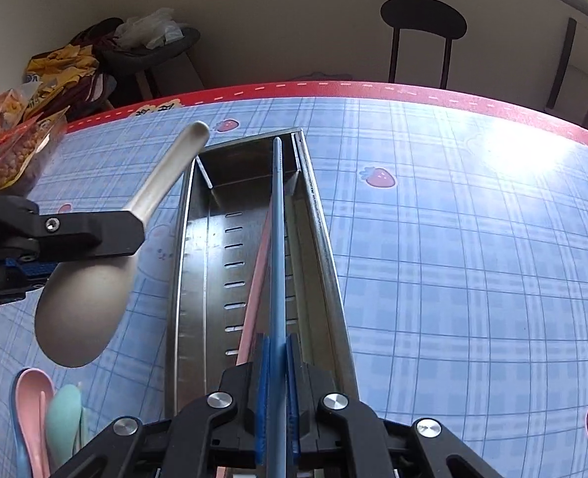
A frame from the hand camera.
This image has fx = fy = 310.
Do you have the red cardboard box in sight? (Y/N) N
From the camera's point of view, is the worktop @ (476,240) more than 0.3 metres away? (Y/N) N
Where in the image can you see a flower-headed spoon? I don't see a flower-headed spoon.
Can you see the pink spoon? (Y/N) Y
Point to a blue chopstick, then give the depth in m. (277,240), 0.151 metres
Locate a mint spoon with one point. (62,419)
